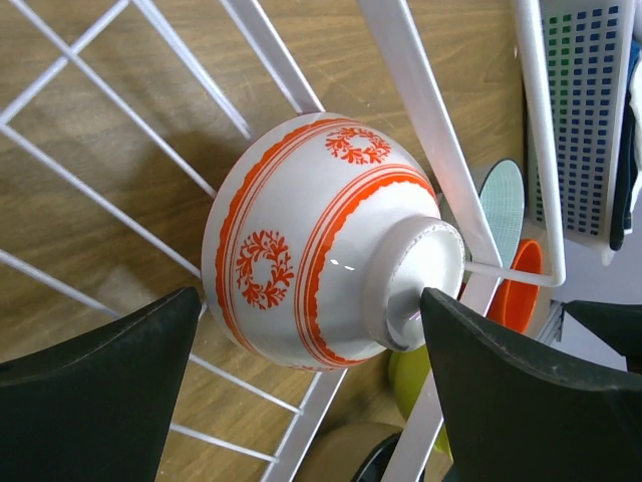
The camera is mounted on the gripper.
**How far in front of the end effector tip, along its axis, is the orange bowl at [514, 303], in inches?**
6 in.

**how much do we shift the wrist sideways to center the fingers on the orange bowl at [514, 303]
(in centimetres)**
Right: 22 cm.

